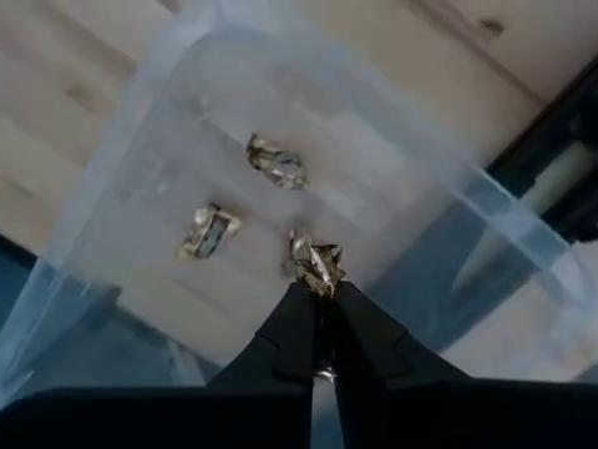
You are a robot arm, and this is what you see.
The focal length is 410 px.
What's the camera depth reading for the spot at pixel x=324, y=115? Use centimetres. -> 27.6 centimetres.
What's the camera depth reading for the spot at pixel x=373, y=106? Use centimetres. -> 27.2 centimetres.
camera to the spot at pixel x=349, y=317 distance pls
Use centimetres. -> 8.1 centimetres.
